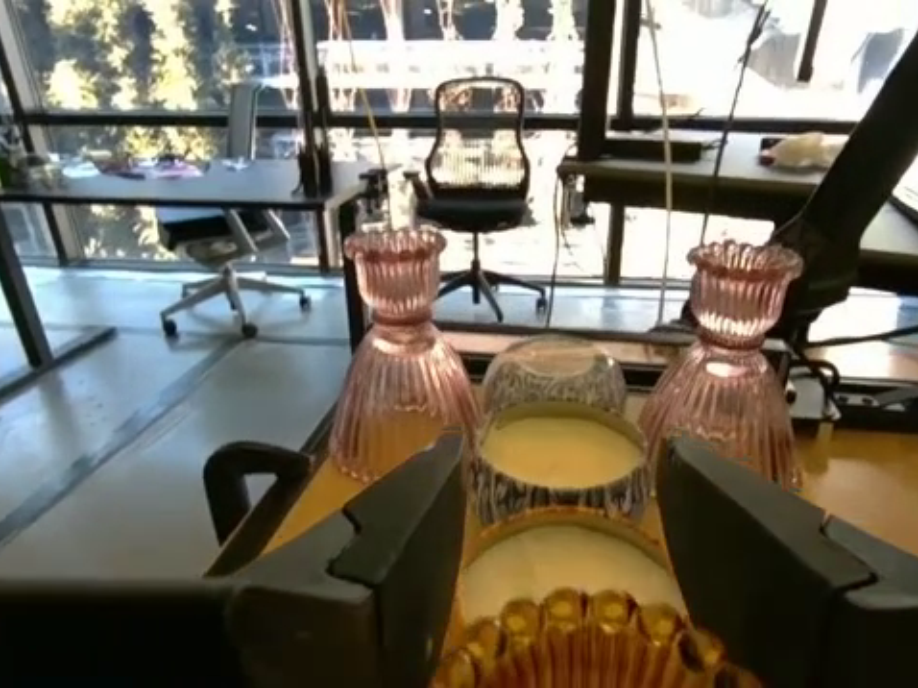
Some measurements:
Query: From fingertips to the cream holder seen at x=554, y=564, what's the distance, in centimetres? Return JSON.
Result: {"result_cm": 6.4}
